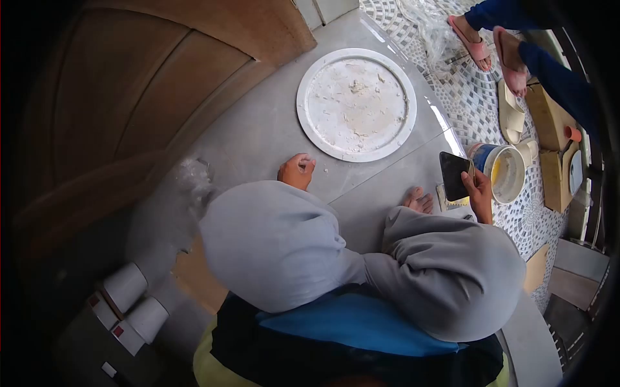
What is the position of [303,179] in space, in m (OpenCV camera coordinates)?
(-0.023, -0.055, 0.460)

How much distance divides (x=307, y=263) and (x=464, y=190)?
0.390 meters

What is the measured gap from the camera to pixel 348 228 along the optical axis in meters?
0.557

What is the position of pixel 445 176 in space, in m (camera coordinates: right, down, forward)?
(0.310, -0.062, 0.388)

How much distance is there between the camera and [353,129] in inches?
18.33

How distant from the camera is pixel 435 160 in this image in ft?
1.454

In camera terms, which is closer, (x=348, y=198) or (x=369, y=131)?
(x=369, y=131)

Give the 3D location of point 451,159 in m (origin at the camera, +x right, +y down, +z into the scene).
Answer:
(0.311, -0.097, 0.362)

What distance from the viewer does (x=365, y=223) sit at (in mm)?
543

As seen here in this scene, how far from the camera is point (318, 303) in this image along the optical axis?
0.235m

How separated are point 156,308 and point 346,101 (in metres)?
2.250

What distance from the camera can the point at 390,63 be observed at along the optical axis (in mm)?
369

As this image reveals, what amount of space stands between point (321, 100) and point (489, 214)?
483 mm

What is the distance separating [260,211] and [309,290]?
4.61 inches

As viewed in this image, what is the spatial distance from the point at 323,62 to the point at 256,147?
30.1 centimetres

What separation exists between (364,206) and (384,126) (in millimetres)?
223

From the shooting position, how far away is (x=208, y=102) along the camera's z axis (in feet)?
1.341

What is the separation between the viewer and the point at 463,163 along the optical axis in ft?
1.109

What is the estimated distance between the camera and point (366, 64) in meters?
0.391
